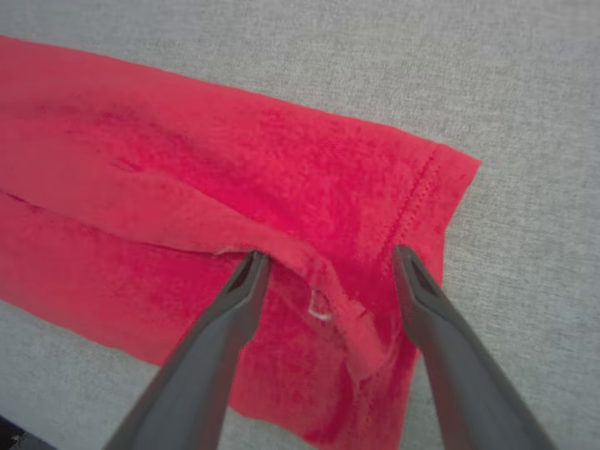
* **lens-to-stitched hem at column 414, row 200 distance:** 11.8 cm
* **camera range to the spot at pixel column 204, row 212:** 13.8 cm
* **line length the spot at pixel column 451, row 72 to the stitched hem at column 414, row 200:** 7.1 cm
